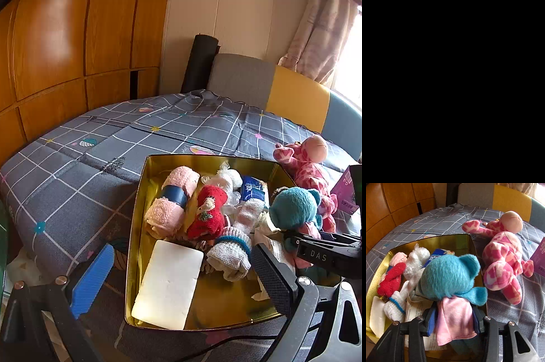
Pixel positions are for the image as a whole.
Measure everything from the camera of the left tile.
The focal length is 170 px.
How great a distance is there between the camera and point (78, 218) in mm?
241

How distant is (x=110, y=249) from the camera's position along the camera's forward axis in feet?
0.318

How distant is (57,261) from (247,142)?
563 millimetres

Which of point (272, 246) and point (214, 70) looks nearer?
point (272, 246)

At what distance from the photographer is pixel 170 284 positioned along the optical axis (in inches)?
6.09

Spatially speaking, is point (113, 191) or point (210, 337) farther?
point (113, 191)

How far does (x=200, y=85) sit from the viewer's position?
1.006 m

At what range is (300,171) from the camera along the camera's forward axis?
1.036 feet

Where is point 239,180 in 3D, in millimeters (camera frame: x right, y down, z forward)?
(100, -2, 284)

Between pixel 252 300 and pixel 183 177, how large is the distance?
0.683ft

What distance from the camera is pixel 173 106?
72.9cm

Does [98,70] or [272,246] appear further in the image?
[98,70]

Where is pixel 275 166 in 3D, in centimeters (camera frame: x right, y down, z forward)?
(20.3, -3.4, 33.0)

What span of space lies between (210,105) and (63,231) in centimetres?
79.8

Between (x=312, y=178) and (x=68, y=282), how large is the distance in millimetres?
369

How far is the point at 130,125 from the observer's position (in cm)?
51.6

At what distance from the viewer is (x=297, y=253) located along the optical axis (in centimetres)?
13.4
